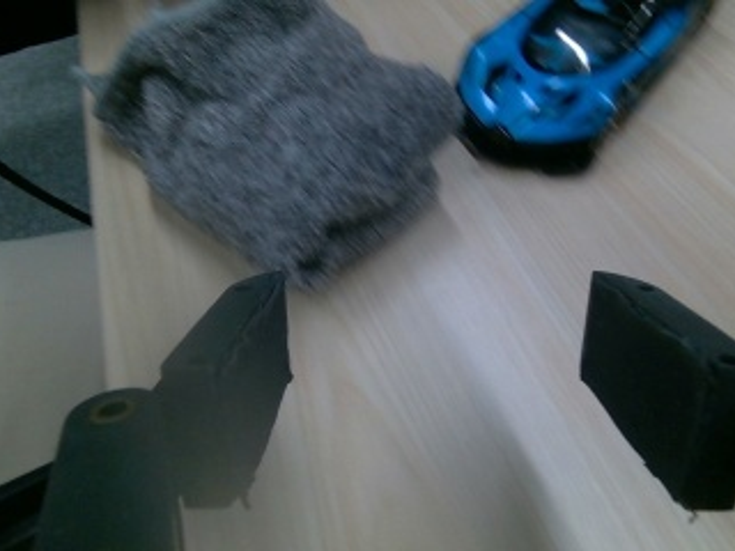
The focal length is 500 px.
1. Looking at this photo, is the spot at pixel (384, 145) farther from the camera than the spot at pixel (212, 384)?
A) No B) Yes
B) Yes
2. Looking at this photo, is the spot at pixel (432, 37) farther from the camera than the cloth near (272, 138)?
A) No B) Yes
B) Yes
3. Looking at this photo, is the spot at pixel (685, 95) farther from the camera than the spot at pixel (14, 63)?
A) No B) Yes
A) No
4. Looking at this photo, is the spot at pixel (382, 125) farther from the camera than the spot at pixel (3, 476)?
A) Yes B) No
B) No
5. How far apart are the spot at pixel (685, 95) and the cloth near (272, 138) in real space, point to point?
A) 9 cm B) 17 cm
B) 17 cm
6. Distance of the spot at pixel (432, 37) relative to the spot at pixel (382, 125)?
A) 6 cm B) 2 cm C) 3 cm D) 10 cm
D) 10 cm
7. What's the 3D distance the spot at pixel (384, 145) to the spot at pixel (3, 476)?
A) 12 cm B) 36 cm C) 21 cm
C) 21 cm
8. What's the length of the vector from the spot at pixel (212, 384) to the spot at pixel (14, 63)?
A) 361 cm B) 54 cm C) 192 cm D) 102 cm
C) 192 cm
